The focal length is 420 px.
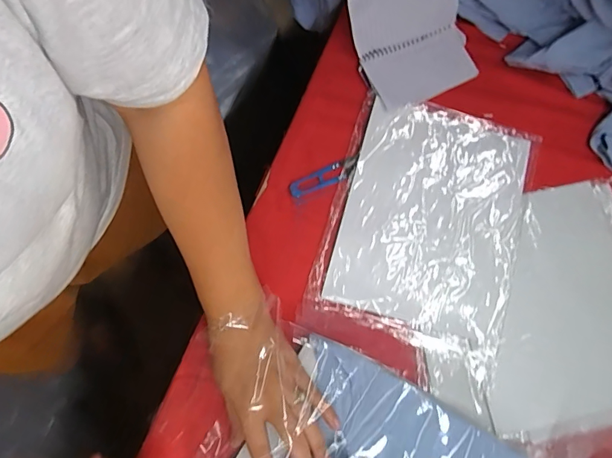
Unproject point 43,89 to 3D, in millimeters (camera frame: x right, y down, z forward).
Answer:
(-138, -73, 221)

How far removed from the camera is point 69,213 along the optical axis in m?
0.342

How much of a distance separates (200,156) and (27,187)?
12.7 cm

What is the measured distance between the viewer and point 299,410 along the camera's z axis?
1.320 ft

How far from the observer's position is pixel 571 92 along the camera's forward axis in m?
0.559

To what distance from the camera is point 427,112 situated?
1.750 feet

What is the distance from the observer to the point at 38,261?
0.331m

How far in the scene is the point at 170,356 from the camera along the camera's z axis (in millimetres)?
1221

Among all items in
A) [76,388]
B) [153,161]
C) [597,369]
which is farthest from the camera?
[76,388]

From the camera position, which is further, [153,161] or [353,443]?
[353,443]

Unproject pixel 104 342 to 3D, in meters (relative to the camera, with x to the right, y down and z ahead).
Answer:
(-0.568, 0.321, 1.190)

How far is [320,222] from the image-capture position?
0.507 metres

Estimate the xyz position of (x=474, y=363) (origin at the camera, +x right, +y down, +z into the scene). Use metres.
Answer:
(0.190, 0.152, 0.474)

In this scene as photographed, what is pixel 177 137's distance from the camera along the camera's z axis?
0.329 m

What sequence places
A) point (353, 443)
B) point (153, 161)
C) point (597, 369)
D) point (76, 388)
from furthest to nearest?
point (76, 388)
point (597, 369)
point (353, 443)
point (153, 161)

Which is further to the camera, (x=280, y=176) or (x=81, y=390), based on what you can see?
(x=81, y=390)

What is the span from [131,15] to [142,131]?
0.108m

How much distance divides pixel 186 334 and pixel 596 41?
3.853ft

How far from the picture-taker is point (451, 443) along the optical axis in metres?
0.427

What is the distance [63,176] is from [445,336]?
409 millimetres

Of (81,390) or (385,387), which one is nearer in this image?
(385,387)

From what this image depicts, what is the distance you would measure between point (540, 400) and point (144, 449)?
43.7cm

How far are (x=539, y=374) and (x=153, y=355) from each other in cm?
103.6
